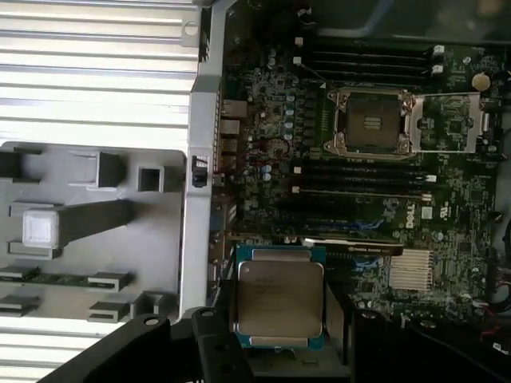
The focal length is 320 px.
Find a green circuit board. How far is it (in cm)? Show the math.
Pixel: (299, 191)
Opposite edges: (225, 171), (495, 184)
Size in pixels = sqrt((495 - 225)^2 + (184 - 171)^2) = 270 px
Real size: about 30.3 cm
Depth = focal length * real size / size in pixels = 320 * 30.3 / 270 = 35.9 cm
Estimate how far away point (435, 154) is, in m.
0.349
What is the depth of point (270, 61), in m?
0.339
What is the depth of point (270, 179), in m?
0.349
